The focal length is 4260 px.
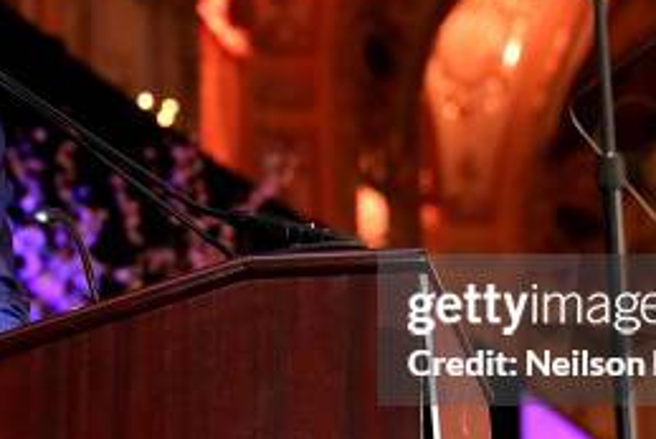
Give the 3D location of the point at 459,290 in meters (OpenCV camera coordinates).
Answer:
(0.15, 0.08, 4.72)

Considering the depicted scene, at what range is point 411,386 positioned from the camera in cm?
384

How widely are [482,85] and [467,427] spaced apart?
2512 centimetres

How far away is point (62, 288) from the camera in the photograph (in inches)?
492

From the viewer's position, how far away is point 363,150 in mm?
24147

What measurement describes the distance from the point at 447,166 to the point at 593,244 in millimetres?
1720

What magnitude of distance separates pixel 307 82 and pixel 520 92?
5.96 meters

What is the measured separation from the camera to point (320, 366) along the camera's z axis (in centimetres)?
388

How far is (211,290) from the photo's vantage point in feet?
13.0

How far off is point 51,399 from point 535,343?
3.97 feet

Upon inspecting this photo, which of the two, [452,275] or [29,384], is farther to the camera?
[452,275]

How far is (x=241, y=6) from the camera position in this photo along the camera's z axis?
920 inches

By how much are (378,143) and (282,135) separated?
1.29 metres

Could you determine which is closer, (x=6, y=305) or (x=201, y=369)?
(x=201, y=369)

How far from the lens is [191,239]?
14.8m

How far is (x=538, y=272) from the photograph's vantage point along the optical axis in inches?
220

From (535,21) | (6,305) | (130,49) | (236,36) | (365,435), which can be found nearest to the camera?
(365,435)

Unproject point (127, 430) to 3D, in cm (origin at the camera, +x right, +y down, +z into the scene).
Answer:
(-18, 19, 390)

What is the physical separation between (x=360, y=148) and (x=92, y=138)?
19.3 m

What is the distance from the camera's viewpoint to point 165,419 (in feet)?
12.8

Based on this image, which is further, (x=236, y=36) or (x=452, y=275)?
(x=236, y=36)

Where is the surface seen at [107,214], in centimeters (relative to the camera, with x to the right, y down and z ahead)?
(-70, -2, 1346)

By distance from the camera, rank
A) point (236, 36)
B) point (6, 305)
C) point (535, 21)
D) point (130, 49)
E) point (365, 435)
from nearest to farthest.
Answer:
point (365, 435) < point (6, 305) < point (130, 49) < point (236, 36) < point (535, 21)
